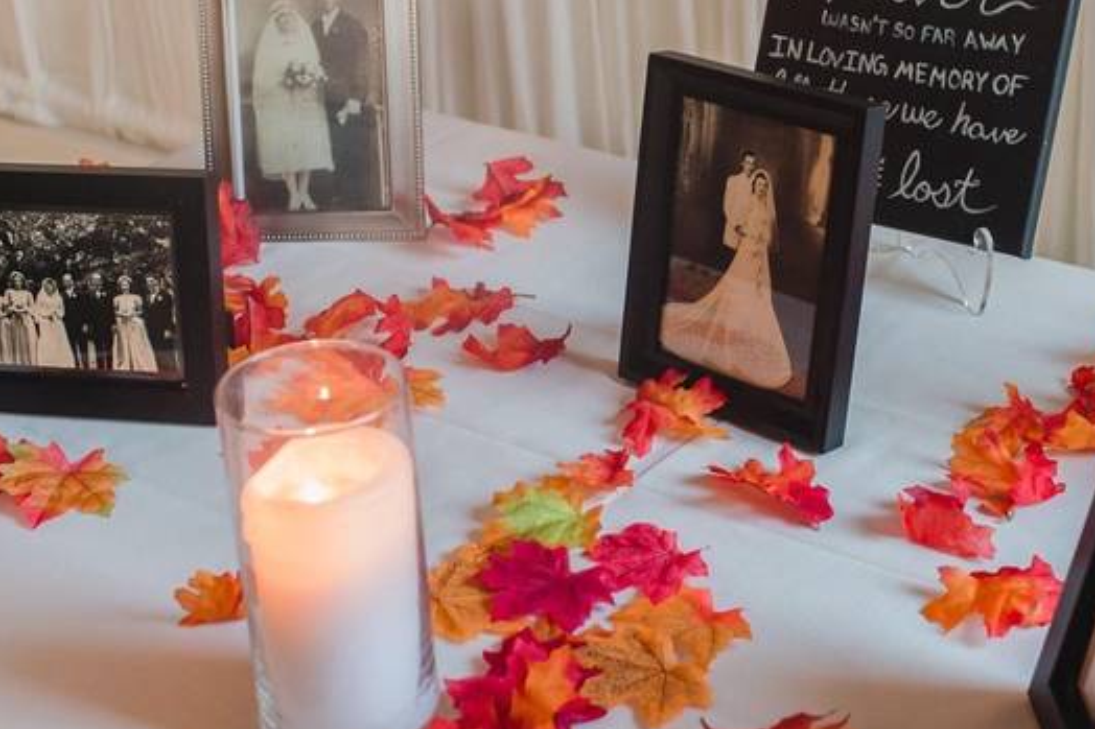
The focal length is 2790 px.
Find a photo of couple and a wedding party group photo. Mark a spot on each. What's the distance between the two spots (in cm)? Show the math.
Photo of couple: pixel (747, 245), depth ≈ 148.1 cm
Wedding party group photo: pixel (61, 291), depth ≈ 148.2 cm
Offset in the image plane ≈ 36.5 cm
Depth offset = 148.2 - 148.1 = 0.1 cm
Total distance = √(offset in the image plane² + depth offset²) = √(36.5² + 0.1²) = 36.5 cm
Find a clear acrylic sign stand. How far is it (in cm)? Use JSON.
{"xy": [945, 260], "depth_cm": 167.2}
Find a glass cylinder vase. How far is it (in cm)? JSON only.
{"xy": [329, 552], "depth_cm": 121.5}
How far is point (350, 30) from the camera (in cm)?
169.5
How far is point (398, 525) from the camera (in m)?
1.23
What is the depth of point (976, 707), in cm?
127.9
